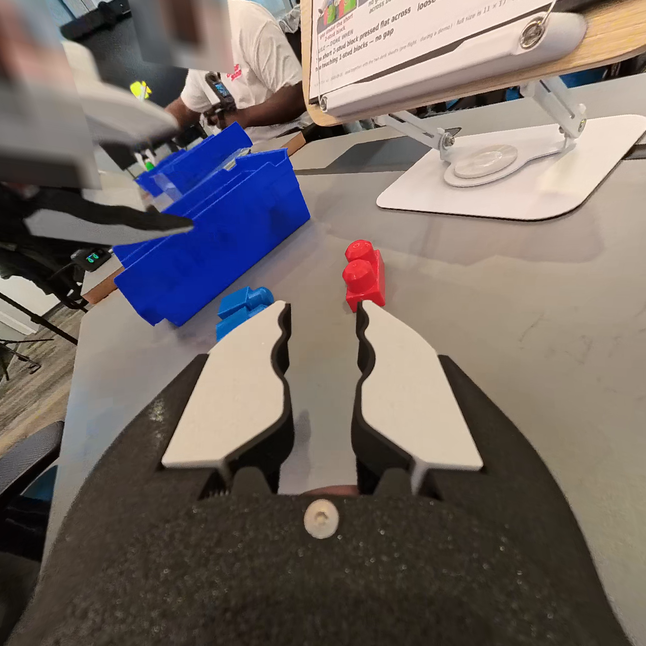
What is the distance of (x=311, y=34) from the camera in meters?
0.299

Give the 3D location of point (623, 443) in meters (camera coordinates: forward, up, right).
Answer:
(0.127, -0.055, 0.137)

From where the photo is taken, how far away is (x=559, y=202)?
23.6cm

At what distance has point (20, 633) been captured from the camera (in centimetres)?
4.0

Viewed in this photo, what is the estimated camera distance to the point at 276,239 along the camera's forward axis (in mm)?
435

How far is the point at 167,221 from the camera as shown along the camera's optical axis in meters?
0.202

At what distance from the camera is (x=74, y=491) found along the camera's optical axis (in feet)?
0.888

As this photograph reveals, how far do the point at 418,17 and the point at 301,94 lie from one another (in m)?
1.137

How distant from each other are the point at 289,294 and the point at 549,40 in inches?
10.61

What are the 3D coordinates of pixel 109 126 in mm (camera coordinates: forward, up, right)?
(135, 94, -102)

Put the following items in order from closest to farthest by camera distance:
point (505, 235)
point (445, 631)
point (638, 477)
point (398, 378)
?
point (445, 631)
point (398, 378)
point (638, 477)
point (505, 235)

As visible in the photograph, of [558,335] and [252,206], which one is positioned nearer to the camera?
[558,335]

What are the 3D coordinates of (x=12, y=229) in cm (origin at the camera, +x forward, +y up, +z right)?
(17.3, 5.7, -18.9)

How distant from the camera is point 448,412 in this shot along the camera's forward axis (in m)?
0.073

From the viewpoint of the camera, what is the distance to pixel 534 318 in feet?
0.604

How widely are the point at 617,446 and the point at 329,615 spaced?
0.161 metres

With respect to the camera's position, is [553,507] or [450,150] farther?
[450,150]

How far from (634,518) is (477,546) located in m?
0.127

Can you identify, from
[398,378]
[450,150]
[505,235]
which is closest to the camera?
[398,378]

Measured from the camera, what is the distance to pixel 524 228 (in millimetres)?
241

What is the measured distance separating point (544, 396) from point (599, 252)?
12.1cm

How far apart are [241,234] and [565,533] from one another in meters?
0.416

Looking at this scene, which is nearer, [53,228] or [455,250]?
[53,228]
